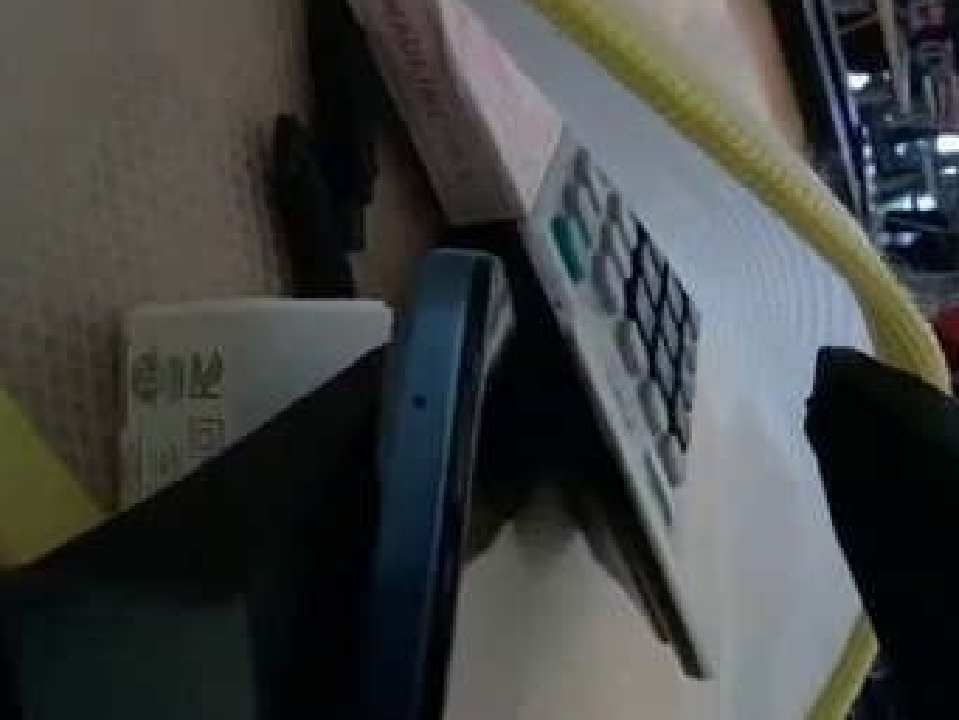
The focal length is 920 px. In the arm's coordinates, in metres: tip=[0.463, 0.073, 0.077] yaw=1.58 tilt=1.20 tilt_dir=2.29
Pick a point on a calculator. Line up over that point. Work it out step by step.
Calculator: at (608, 324)
Where the gripper would land: (164, 407)
Offset right in the image ≈ 0.098 m
Offset up in the image ≈ 0.026 m
Image right, in the arm's axes = (cos(yaw), sin(yaw)) = (cos(1.58), sin(1.58)) = (-0.009, 1.000)
Image up, in the arm's axes = (-sin(yaw), cos(yaw)) = (-1.000, -0.009)
Move = offset right * image right + offset up * image up = 0.098 * (-0.009, 1.000) + 0.026 * (-1.000, -0.009) = (-0.027, 0.098) m
Goal = tip + move = (0.463, 0.073) + (-0.027, 0.098) = (0.436, 0.171) m
Distance to move = sqrt((-0.027)^2 + 0.098^2) = 0.102 m
Lined up before moving (within 0.02 m)? 0.102 >= 0.02, so no
